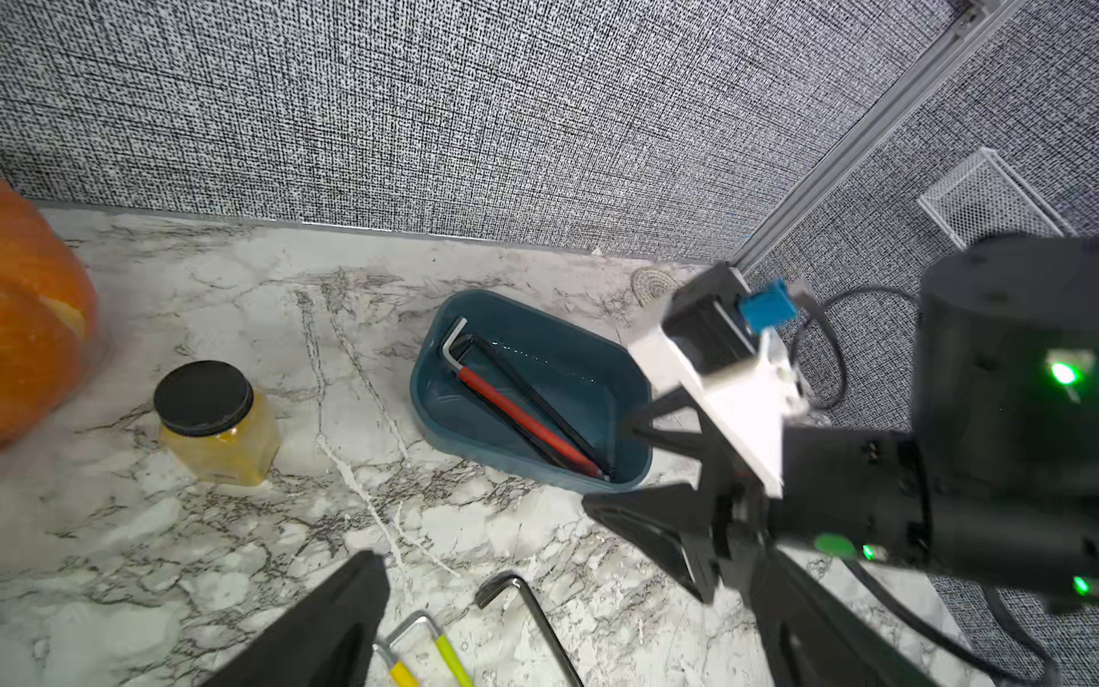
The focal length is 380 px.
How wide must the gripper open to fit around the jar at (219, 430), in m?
0.095 m

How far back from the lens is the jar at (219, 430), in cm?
22.7 cm

